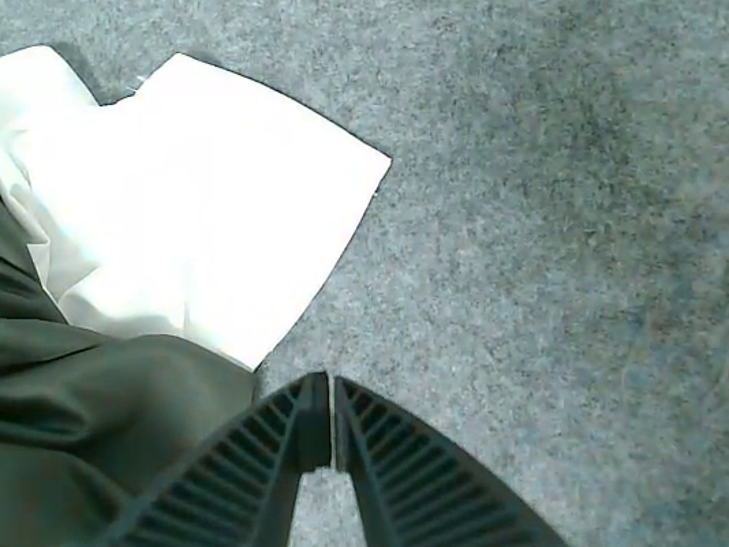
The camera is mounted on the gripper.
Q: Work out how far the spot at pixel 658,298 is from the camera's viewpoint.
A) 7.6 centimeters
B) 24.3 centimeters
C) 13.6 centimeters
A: B)
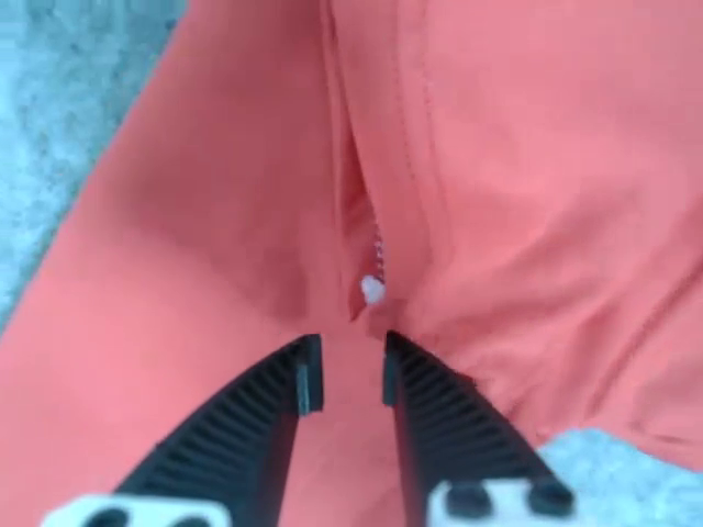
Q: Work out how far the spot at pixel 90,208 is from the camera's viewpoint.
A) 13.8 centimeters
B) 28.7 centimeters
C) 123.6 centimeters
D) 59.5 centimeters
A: A)
